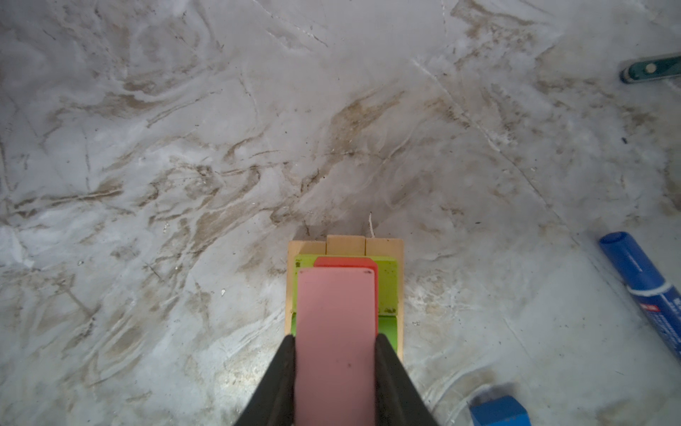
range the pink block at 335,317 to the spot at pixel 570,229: 18.1 centimeters
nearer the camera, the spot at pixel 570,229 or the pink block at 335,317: The pink block at 335,317
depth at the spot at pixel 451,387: 16.0 centimeters
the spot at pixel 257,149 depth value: 17.2 centimeters
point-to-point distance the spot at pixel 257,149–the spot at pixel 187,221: 6.8 centimeters
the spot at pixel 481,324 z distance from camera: 16.2 centimeters
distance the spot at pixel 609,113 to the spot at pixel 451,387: 21.1 centimeters
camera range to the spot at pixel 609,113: 17.0 centimeters
